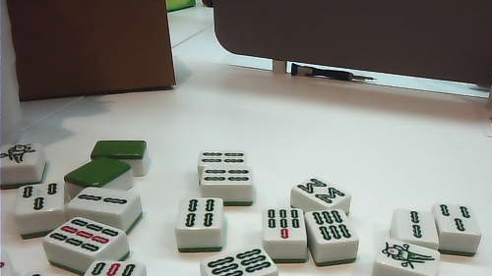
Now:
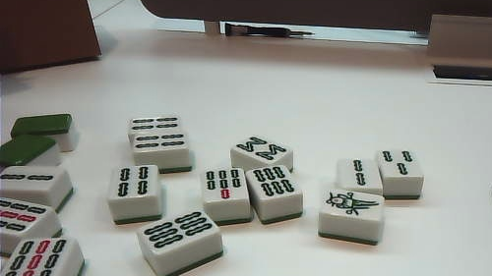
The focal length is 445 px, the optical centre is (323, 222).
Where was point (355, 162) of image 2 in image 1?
[412, 213]
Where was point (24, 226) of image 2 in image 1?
[97, 247]
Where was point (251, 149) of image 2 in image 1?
[311, 191]
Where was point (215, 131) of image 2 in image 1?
[276, 168]
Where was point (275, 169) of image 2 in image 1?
[333, 213]
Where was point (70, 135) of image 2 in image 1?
[143, 160]
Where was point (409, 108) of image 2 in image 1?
[467, 161]
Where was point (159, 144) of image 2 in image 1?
[226, 179]
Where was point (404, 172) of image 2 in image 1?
[461, 228]
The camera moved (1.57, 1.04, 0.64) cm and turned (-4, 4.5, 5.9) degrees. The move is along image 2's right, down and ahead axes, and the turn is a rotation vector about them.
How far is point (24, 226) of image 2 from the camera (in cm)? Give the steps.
Same point in image 1: (97, 247)
Lens distortion: small
Without the rotation = (97, 247) rotated by (4, -4.5, -5.9) degrees = (54, 242)
Disparity in x = 54 - 24 = 30 px
Pixels from centre = 54 - 323 = -269 px
Depth = (focal length × move right - pixels from centre × move ahead) / disparity = (445 × 1.57 - (-269) × 0.64) / 30 = (698.65 - (-172.16)) / 30 = 870.81 / 30 = 29.0 cm
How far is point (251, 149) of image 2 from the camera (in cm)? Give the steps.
Same point in image 1: (311, 191)
Lens distortion: small
Without the rotation = (311, 191) rotated by (4, -4.5, -5.9) degrees = (271, 163)
Disparity in x = 271 - 251 = 20 px
Pixels from centre = 271 - 323 = -52 px
Depth = (focal length × move right - pixels from centre × move ahead) / disparity = (445 × 1.57 - (-52) × 0.64) / 20 = (698.65 - (-33.28)) / 20 = 731.93 / 20 = 36.6 cm
